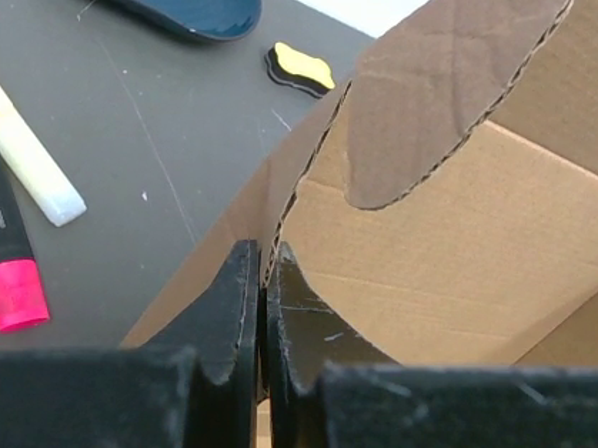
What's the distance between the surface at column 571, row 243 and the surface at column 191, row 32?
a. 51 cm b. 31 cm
b
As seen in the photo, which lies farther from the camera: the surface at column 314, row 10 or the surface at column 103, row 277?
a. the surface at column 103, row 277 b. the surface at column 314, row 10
b
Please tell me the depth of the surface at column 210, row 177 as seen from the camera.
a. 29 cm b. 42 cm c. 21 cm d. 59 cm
b
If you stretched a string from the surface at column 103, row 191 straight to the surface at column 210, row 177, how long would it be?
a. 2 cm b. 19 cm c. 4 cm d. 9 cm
d
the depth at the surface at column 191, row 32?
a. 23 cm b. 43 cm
b
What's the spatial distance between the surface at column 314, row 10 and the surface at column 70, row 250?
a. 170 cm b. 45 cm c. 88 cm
b
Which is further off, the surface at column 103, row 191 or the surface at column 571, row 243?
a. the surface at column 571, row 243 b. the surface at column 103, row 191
b
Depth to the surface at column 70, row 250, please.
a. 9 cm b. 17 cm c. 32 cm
c
